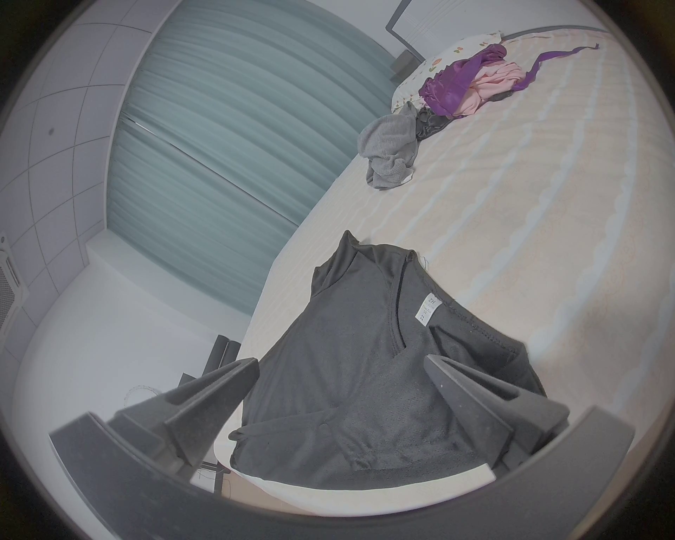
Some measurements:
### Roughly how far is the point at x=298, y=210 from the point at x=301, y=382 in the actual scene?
156.4 cm

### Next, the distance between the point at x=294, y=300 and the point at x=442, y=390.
50.6 cm

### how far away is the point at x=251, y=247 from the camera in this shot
184.2 cm

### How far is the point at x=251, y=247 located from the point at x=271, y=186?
70.0 cm

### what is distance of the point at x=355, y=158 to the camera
106.6 cm

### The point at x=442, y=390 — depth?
6.8 cm

